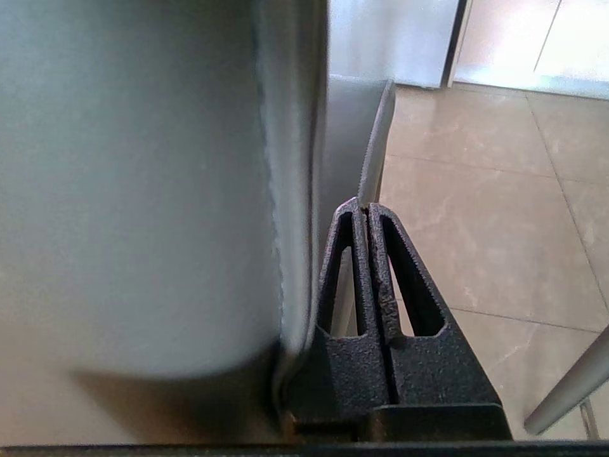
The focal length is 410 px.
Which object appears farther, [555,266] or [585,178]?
[585,178]

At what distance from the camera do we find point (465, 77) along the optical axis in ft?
5.817

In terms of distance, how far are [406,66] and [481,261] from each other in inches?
42.29

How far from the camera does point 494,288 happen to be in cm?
95.1

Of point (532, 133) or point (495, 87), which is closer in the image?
point (532, 133)

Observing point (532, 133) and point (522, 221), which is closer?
point (522, 221)

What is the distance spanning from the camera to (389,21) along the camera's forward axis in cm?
165.4

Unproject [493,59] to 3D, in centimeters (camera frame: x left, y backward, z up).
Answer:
(-81.9, -170.4, 73.1)

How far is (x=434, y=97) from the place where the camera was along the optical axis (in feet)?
5.487

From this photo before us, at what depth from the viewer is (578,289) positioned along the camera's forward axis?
942mm

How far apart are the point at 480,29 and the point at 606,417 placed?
1505mm

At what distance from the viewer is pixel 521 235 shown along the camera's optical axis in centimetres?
107.6

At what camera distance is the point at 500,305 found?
914 millimetres

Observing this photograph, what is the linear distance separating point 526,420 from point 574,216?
0.681m

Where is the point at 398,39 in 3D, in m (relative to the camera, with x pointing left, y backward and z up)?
(-0.398, -1.684, 0.795)

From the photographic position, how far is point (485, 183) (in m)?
1.247

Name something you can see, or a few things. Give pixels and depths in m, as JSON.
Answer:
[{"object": "tiled floor", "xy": [497, 222], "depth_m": 1.115}]

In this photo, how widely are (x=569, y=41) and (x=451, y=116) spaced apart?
1.973 ft
